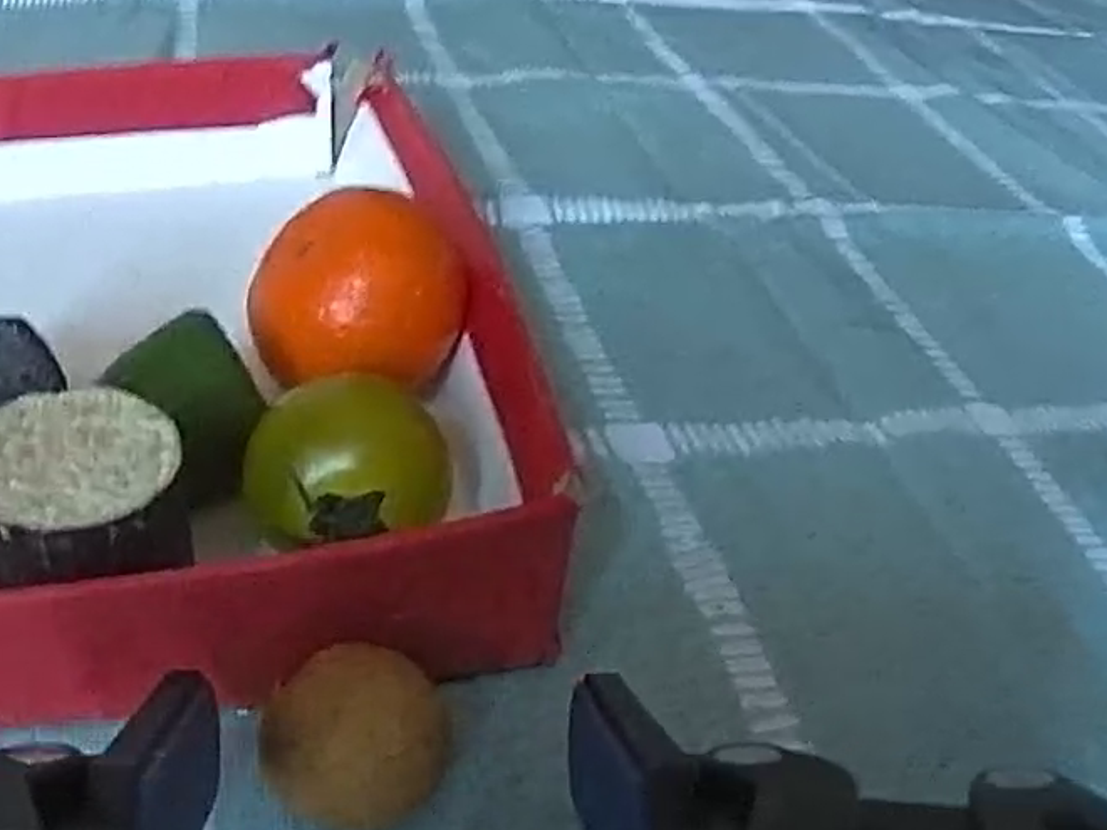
Q1. Before I do anything, I need to know how wide the brown round fruit located at (353, 736) is. Reply in plain English.
A1. About 2.6 cm, judging by the image.

Q2. How far is the brown round fruit located at (353, 736) from me, looking through this camera? Reply in plain English.
A2. Somewhere near 16.1 cm.

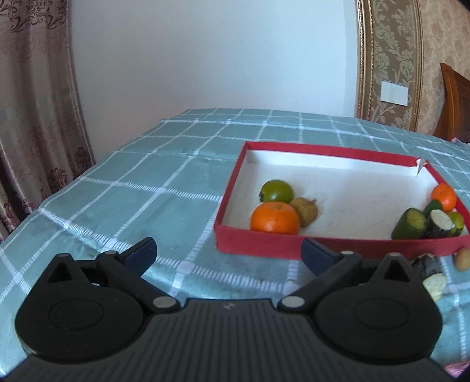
Q3. How far is the green fruit located at (276, 190) from me, looking through this camera? Reply in plain English.
A3. Somewhere near 21.9 cm.

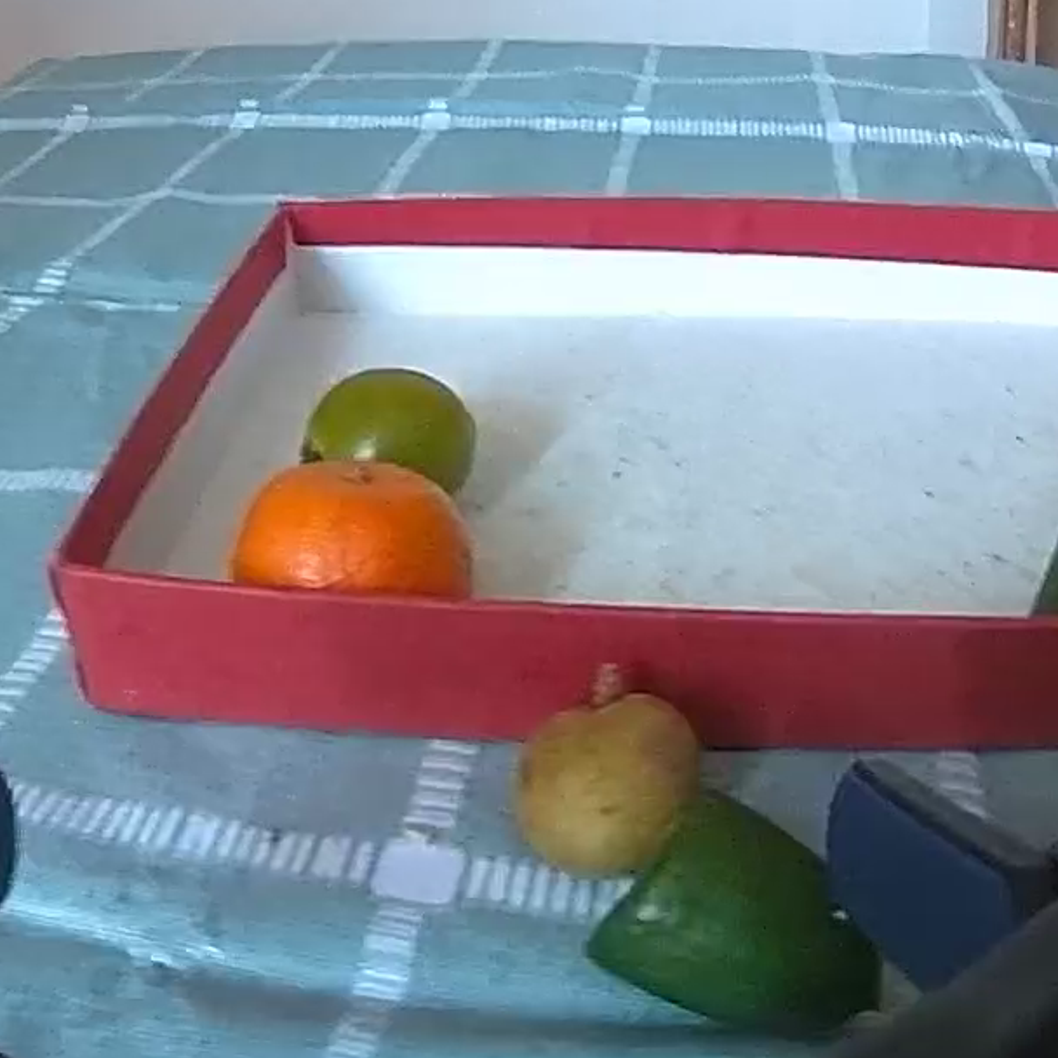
Q4. How far is the green fruit located at (406, 418) from me, looking through this camera? Reply in plain English.
A4. Somewhere near 27.0 cm.

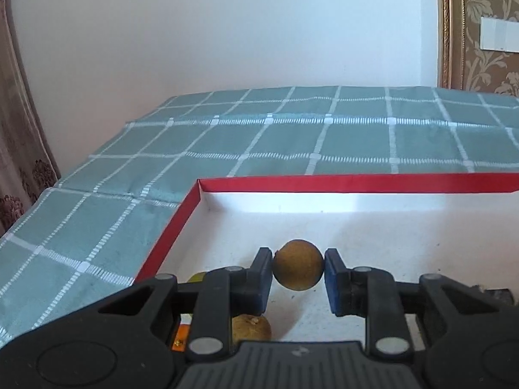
Q5. How far is the brown round fruit located at (297, 262) from me, looking through this camera? Reply in plain English.
A5. Somewhere near 13.4 cm.

